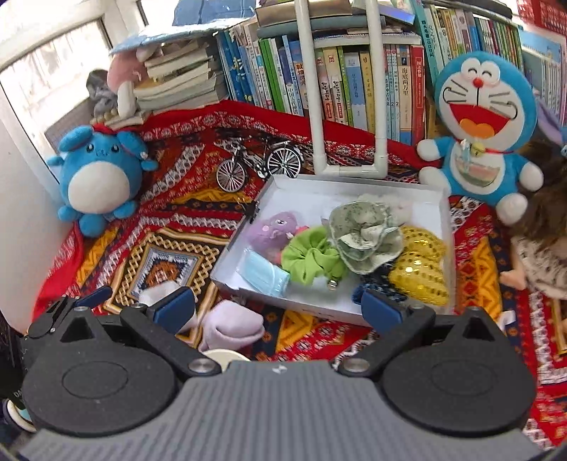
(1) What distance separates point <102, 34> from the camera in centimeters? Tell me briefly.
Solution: Point <102, 34> sits about 48.4 centimeters away.
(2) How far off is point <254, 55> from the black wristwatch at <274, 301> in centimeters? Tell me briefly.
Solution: I don't see a black wristwatch.
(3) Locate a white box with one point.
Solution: <447, 216>
